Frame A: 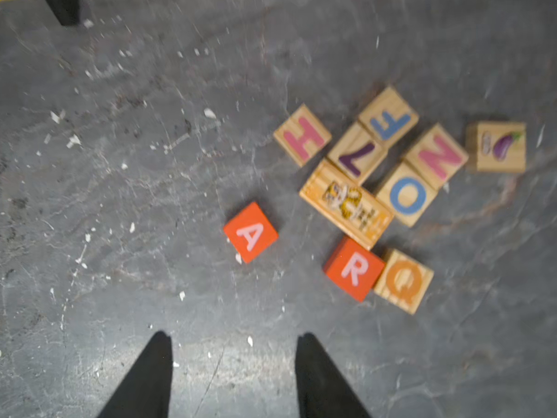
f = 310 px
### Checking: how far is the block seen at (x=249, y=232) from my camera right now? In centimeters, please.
Close to 21.9 cm.

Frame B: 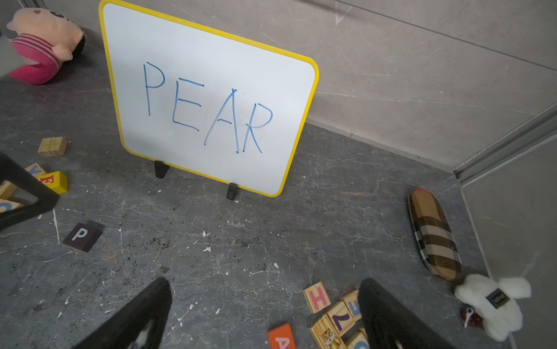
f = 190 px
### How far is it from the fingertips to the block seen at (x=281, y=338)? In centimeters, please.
Something like 21.9 cm.

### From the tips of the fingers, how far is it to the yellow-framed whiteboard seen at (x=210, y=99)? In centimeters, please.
The yellow-framed whiteboard seen at (x=210, y=99) is 26.0 cm away.

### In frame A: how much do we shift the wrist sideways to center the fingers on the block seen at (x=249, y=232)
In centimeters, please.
Roughly 0.7 cm to the right.

